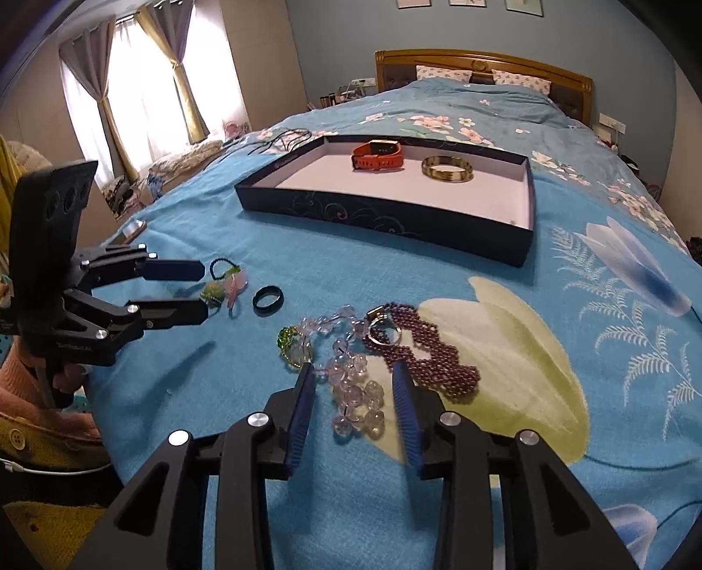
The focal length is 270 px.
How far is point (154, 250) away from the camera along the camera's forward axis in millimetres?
267

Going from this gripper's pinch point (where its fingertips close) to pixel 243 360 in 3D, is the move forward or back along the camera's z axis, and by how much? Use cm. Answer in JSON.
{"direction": "forward", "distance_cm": 2.0}

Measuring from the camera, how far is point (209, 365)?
14.9 centimetres

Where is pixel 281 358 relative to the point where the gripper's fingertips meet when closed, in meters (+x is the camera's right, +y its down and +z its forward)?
(-0.042, -0.006, 0.017)

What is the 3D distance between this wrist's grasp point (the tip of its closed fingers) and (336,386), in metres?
0.011

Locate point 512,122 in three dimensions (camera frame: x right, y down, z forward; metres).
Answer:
(0.714, -0.812, 0.843)

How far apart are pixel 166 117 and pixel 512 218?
276.4 cm

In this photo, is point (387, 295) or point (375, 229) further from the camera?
point (375, 229)

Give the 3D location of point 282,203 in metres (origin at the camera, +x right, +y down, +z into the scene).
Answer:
(-0.069, -0.099, 0.247)

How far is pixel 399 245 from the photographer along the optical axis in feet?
0.647

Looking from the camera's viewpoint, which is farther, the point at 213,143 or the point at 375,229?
the point at 213,143

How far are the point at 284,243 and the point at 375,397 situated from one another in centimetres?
15.4

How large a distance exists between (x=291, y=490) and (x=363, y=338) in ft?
0.290

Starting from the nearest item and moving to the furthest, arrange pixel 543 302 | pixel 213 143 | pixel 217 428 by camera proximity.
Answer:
1. pixel 217 428
2. pixel 543 302
3. pixel 213 143

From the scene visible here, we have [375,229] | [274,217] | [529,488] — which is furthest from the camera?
[274,217]

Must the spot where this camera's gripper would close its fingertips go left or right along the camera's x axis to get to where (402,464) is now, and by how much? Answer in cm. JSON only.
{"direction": "right", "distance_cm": 2.1}

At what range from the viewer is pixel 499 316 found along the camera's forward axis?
0.466 feet

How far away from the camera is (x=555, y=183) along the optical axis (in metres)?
0.234

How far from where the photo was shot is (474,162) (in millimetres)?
275

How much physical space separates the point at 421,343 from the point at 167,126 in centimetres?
277.7

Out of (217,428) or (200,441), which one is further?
(217,428)

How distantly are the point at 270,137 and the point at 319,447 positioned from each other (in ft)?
3.896

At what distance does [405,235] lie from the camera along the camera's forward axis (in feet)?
0.665

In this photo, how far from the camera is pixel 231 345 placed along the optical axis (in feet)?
0.516

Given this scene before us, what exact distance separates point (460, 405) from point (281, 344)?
99 mm

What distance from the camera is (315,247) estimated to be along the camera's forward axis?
0.692 feet

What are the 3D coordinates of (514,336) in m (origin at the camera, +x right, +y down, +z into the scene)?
(0.091, 0.018, 0.131)
